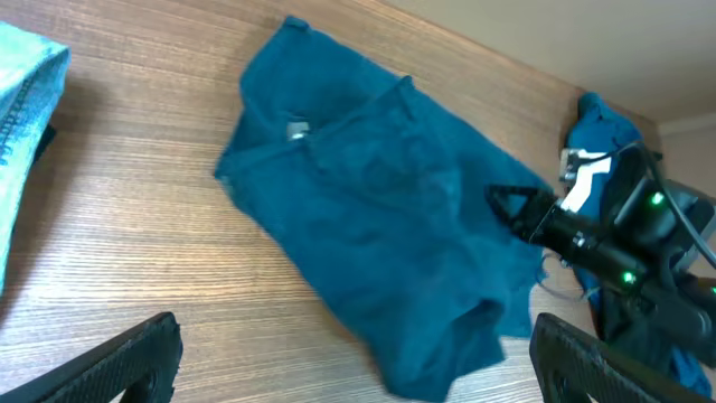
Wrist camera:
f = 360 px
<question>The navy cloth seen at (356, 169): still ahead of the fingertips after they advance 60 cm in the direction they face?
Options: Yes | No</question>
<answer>No</answer>
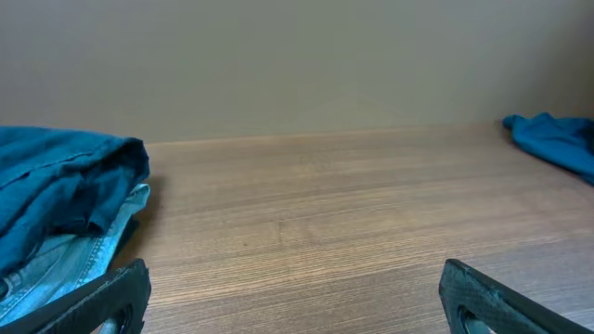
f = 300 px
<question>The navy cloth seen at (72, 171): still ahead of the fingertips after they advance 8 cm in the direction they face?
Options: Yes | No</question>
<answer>Yes</answer>
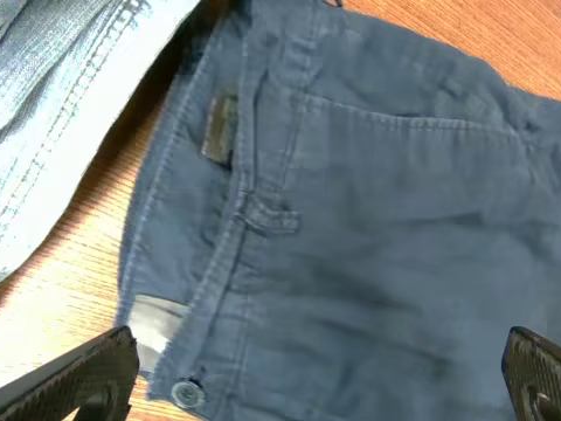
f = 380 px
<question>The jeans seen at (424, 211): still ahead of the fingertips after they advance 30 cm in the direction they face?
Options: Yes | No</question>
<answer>No</answer>
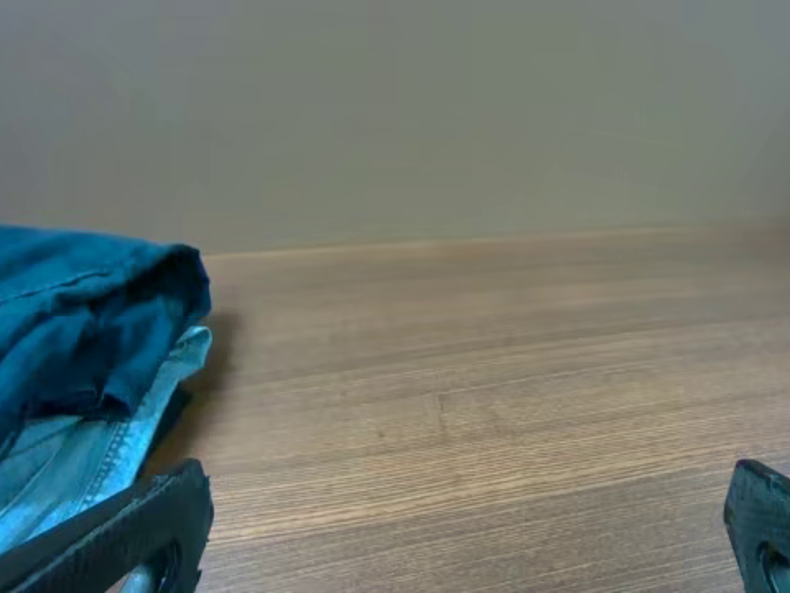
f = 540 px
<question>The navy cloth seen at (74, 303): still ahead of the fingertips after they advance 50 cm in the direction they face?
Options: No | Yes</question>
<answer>No</answer>
